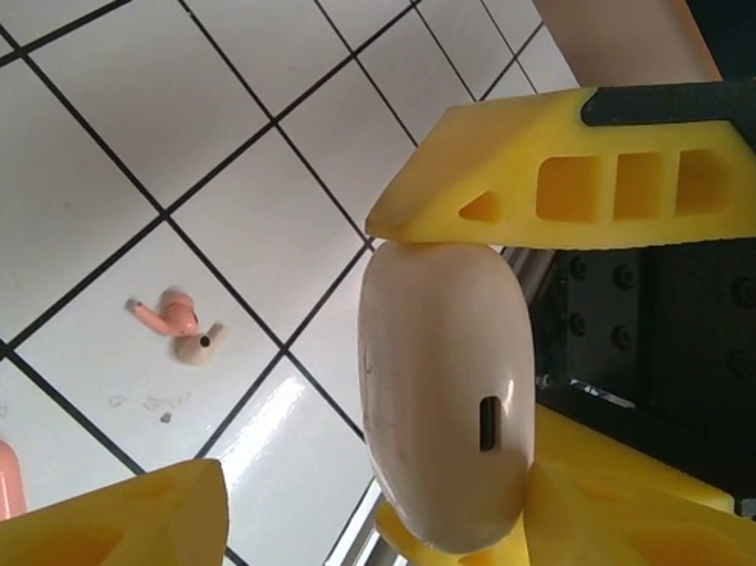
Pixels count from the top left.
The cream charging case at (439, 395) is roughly 2.8 centimetres across.
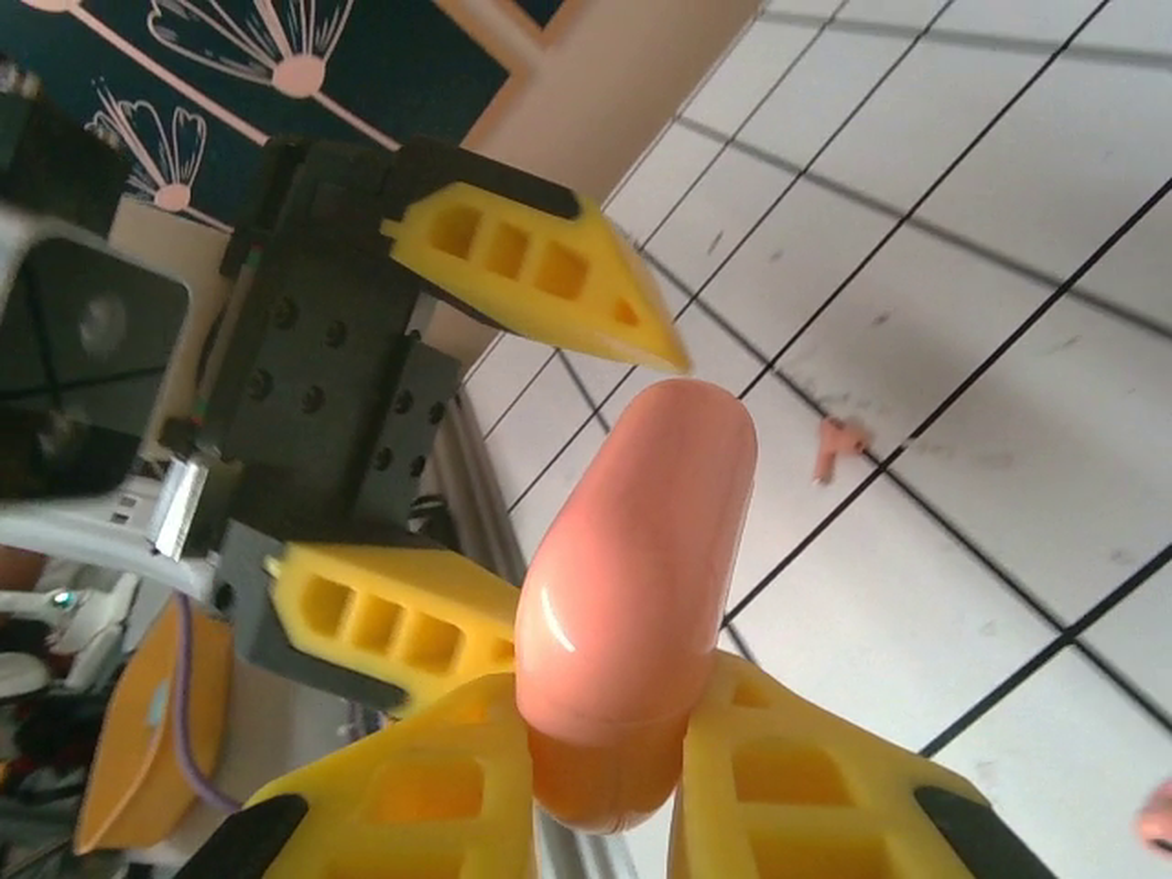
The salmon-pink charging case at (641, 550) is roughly 2.1 centimetres across.
